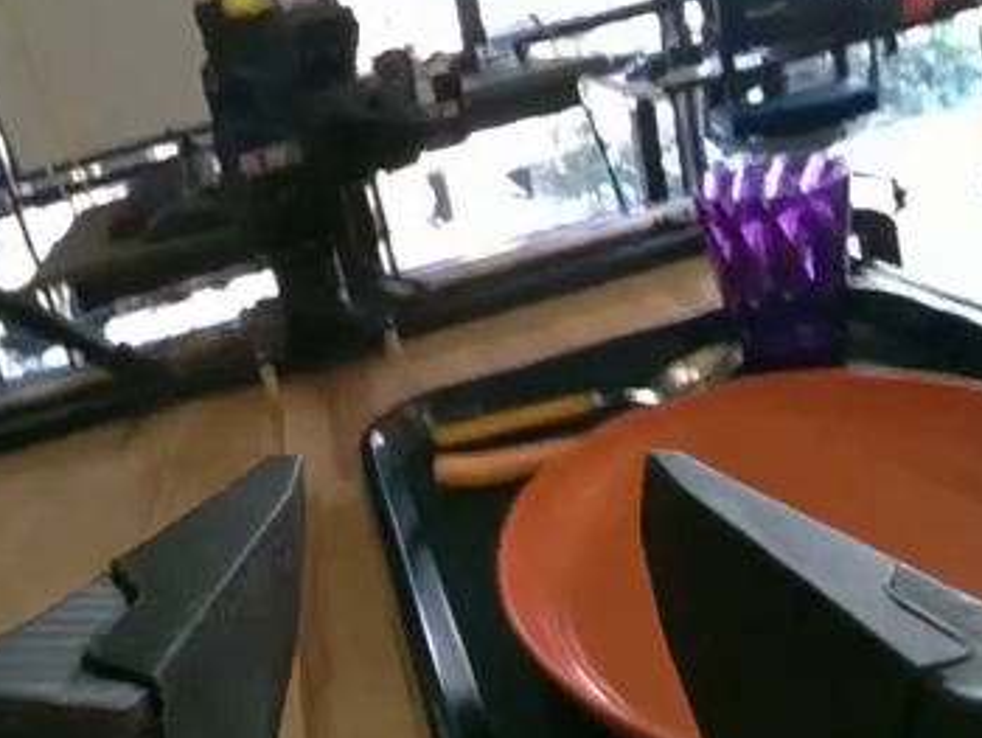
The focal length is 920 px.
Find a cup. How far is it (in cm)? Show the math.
Location: (778, 195)
Edges: (711, 260), (845, 260)
Apparent span = 845 - 711 = 134 px
Actual span ≈ 7.9 cm
Depth = focal length · actual span / apparent span = 920 · 7.9 / 134 = 54.2 cm
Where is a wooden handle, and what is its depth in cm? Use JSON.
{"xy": [458, 433], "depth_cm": 57.0}
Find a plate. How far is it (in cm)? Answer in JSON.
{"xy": [946, 467], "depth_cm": 39.8}
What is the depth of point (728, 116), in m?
3.23
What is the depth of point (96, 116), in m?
2.98
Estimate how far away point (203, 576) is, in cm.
7.2
